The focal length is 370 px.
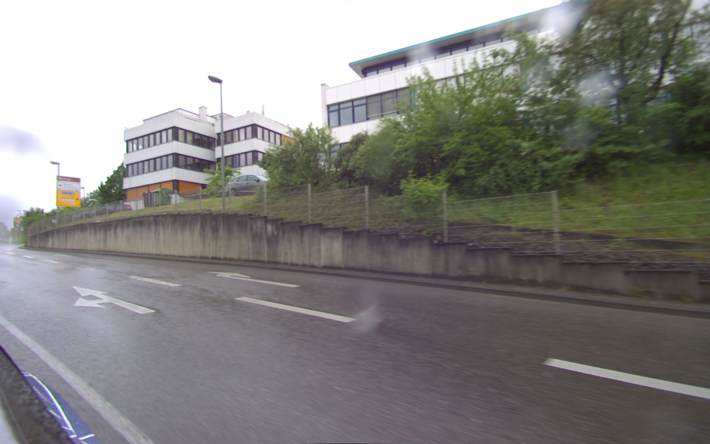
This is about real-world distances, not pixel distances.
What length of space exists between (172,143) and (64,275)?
35.8 meters

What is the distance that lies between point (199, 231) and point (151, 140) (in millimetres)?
37247

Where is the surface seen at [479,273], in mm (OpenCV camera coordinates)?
(2980, 1172, 8481)

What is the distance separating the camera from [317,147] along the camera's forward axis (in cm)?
1667

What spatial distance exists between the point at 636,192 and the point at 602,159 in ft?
4.65

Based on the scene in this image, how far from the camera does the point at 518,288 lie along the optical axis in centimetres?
778

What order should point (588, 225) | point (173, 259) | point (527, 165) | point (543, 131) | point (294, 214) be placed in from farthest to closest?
1. point (173, 259)
2. point (294, 214)
3. point (543, 131)
4. point (527, 165)
5. point (588, 225)

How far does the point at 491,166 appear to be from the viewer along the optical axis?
1150 centimetres

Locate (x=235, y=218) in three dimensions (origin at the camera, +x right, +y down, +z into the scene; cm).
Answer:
(-472, -8, 1528)

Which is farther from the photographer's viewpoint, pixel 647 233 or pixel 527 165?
pixel 527 165

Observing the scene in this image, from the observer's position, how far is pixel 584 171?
10.4 m

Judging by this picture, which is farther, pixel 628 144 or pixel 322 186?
pixel 322 186

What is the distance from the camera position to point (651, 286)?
6.36 m

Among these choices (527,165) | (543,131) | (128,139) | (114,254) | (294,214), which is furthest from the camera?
(128,139)

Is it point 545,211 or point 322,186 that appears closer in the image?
point 545,211

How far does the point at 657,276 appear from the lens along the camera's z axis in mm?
6372

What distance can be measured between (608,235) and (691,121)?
4.16m

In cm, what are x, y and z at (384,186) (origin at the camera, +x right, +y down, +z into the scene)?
(127, -119, 1330)

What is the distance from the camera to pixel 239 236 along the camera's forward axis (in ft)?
49.4

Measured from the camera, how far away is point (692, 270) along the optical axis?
19.9 feet

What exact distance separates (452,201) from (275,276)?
554 centimetres

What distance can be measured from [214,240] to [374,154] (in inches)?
319

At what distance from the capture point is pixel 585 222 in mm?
8578
